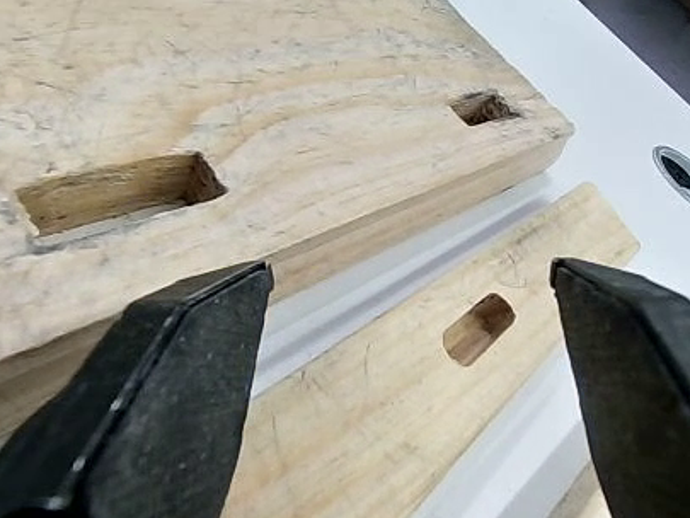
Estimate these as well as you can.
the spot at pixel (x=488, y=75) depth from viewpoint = 20.9 cm.
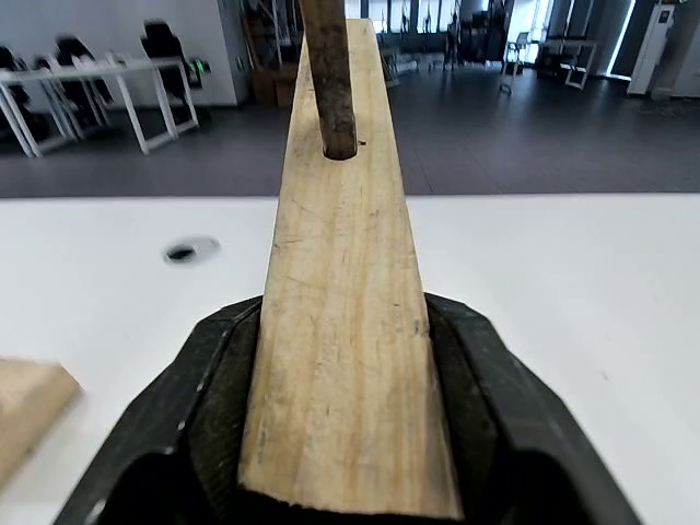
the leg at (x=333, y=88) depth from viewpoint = 9.8 cm.
